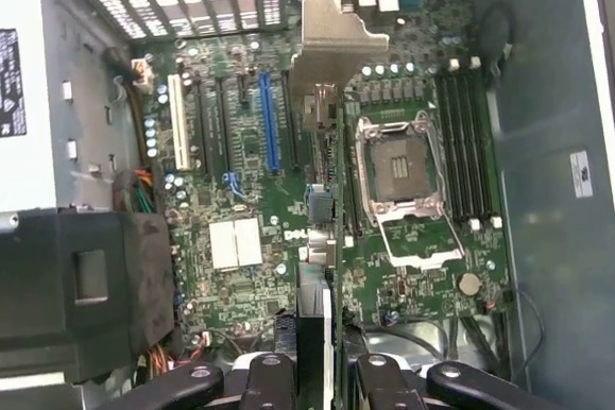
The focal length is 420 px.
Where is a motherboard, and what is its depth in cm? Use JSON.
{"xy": [229, 141], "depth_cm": 38.6}
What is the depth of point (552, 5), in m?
0.28
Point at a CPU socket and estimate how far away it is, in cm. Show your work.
Pixel: (402, 181)
Endpoints: (362, 201), (445, 182)
Span in pixels = sqrt((445 - 362)^2 + (201 - 182)^2) = 85 px
True span ≈ 7.9 cm
Depth = focal length * true span / span in pixels = 420 * 7.9 / 85 = 39.0 cm
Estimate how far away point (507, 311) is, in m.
0.39
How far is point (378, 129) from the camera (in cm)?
38.8
